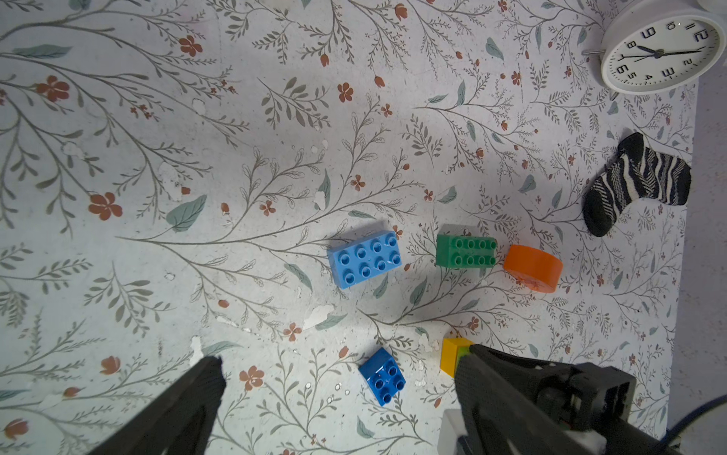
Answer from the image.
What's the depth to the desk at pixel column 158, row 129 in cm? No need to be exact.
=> Approximately 19 centimeters.
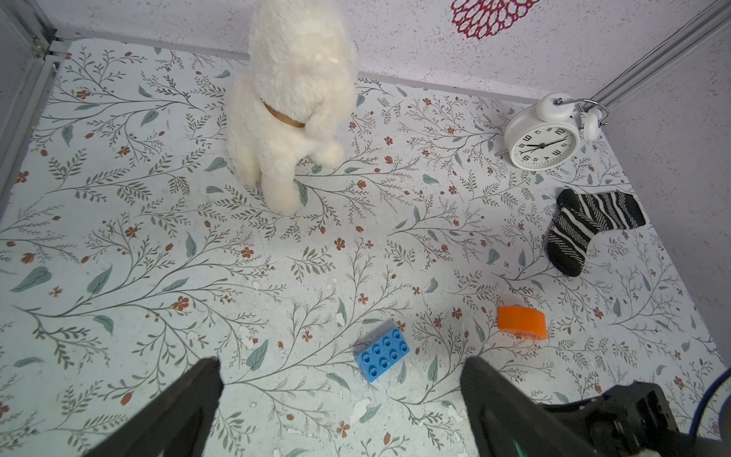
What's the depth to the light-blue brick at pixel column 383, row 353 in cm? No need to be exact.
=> Approximately 32 centimeters.
